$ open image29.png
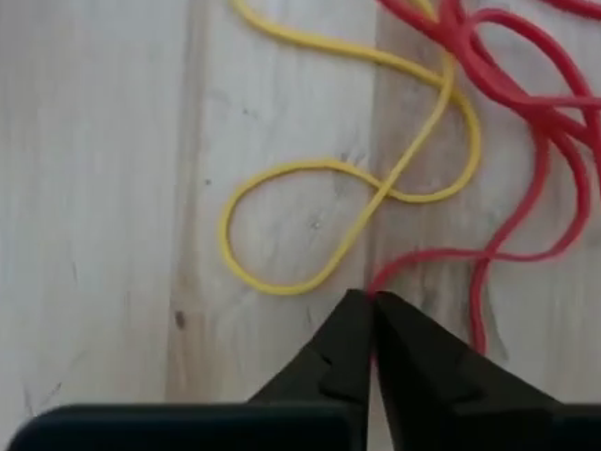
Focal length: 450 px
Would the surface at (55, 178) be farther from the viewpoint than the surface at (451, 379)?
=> Yep
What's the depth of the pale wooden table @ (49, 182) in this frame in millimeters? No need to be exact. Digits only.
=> 102
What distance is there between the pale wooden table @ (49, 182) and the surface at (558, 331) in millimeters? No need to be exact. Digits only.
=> 120
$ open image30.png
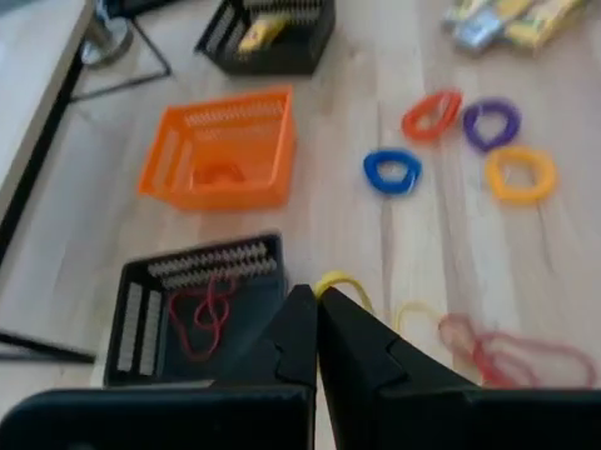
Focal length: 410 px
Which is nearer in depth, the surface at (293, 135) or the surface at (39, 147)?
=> surface at (293, 135)
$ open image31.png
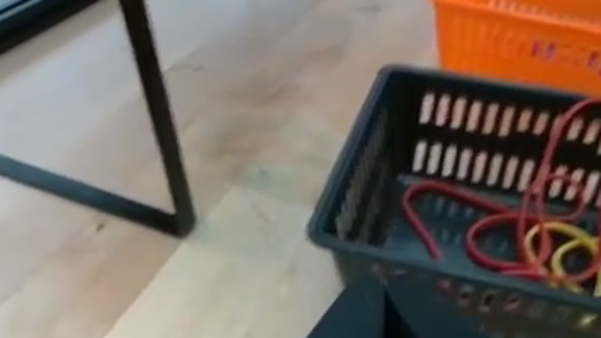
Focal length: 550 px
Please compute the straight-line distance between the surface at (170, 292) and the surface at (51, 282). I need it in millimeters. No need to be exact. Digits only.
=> 51
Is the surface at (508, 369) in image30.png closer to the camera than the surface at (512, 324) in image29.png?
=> Nope
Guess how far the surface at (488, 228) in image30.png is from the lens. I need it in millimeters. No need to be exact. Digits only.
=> 334
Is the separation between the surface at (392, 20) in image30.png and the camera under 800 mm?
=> Yep
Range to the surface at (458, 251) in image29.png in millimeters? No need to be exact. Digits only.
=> 100
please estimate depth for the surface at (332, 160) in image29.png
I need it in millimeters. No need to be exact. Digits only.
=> 101
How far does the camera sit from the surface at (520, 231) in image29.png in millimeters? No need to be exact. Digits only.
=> 101
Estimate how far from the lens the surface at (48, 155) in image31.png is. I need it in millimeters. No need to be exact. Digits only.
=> 295
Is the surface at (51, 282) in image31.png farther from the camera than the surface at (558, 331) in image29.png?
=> Yep
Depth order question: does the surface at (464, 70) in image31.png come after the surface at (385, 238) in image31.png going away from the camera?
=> Yep
